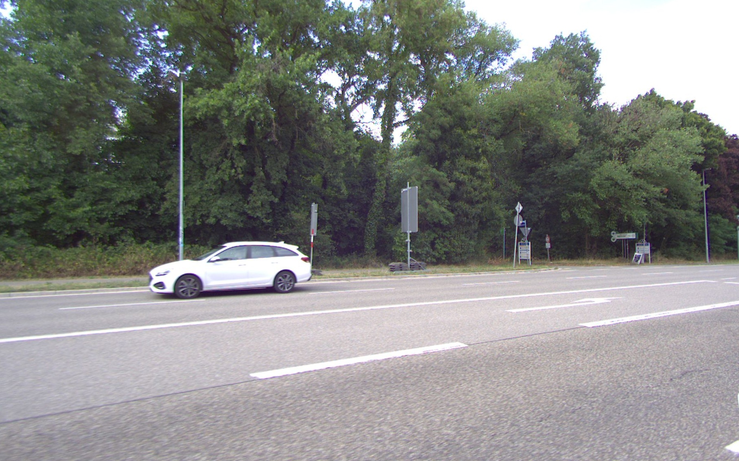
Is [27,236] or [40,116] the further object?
[40,116]

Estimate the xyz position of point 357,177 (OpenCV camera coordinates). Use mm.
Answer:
(-839, -3470, 27676)

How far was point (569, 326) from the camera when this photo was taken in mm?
6983

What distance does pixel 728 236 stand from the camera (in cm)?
4517

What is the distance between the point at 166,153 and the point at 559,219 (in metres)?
37.1

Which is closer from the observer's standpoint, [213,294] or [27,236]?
[213,294]

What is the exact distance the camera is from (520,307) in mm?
8922

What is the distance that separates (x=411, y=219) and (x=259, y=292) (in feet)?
29.4

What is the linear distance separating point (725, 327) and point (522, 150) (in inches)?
1318

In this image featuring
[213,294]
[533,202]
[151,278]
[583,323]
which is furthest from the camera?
[533,202]

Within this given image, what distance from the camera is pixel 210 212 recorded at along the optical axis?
18916 millimetres

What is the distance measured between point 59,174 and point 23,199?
6.32ft

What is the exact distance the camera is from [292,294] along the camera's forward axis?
1122 centimetres

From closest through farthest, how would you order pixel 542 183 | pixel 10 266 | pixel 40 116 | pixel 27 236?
pixel 10 266 → pixel 27 236 → pixel 40 116 → pixel 542 183

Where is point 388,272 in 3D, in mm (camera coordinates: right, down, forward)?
(826, 1750, 17419)

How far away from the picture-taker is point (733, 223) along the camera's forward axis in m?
44.0

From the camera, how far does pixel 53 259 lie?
16.4 meters

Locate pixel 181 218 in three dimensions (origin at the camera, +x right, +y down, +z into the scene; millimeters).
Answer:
(-8823, -555, 18831)

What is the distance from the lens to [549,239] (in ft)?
132

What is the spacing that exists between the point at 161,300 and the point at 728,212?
5255 centimetres

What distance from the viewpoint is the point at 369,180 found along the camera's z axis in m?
27.1

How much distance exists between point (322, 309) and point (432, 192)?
17800 millimetres
